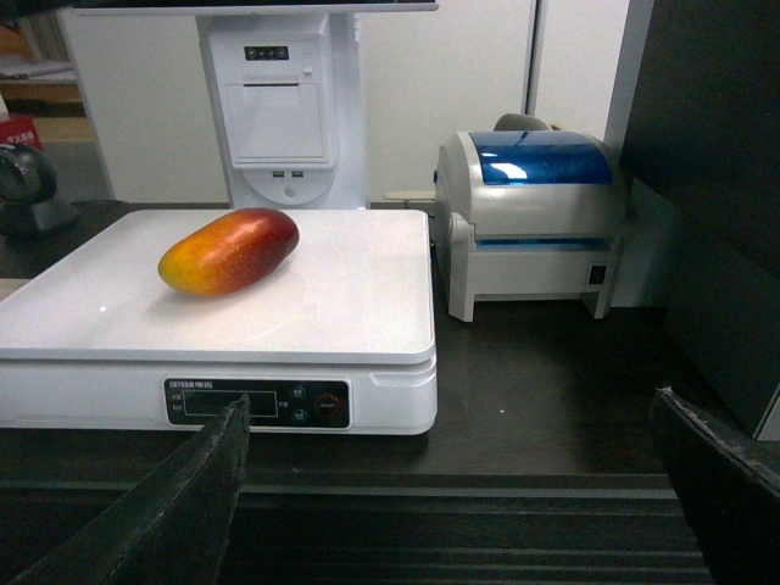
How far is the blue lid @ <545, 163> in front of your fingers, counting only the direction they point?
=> 40.7 cm forward.
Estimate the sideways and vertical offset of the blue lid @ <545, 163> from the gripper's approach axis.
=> You'd move 12.8 cm to the right and 5.1 cm down.
